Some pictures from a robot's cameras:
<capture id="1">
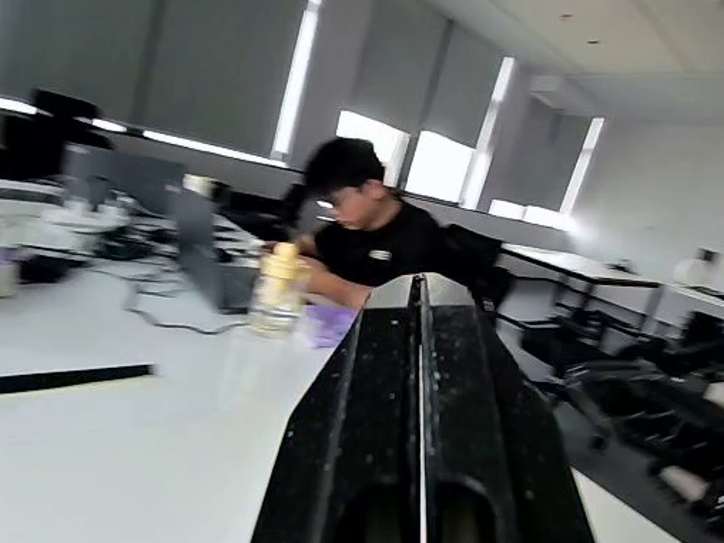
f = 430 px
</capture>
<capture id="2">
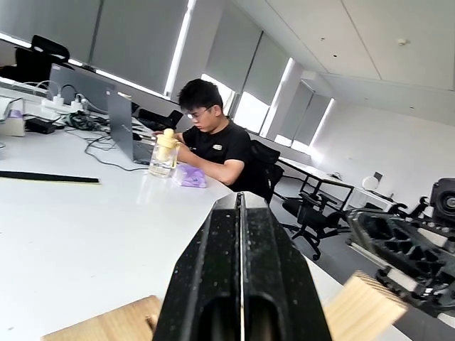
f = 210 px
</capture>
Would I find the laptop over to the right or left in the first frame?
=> left
